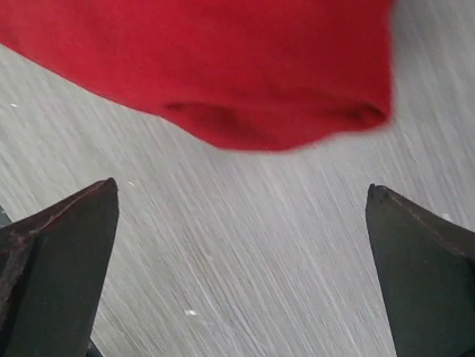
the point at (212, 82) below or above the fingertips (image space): above
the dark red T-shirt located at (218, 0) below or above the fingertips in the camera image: above
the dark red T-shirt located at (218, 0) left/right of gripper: left
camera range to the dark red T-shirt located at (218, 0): 20.2 cm
